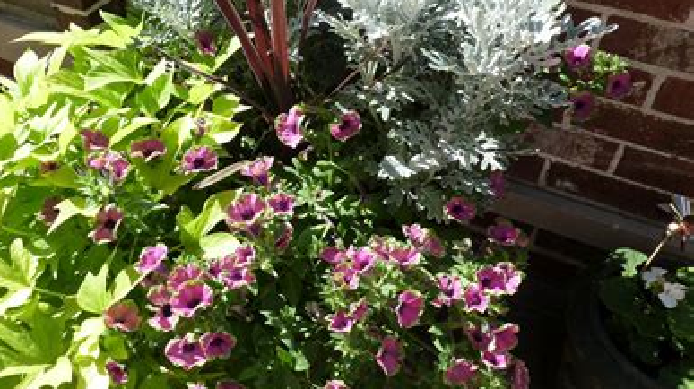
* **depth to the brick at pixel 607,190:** 1.5 meters
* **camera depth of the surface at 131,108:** 1.3 meters
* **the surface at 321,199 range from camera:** 1.2 meters
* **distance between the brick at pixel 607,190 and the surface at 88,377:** 0.8 meters
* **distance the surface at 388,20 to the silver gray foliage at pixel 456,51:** 0.1 meters
